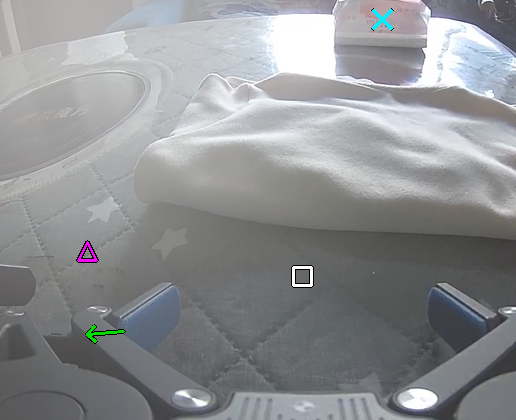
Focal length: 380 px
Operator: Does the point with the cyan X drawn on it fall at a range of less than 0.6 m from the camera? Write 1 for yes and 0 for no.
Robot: 1
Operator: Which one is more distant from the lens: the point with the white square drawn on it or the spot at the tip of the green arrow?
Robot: the point with the white square drawn on it
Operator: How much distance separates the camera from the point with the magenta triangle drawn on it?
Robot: 0.203 m
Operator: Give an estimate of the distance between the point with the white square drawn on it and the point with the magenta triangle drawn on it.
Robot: 0.120 m
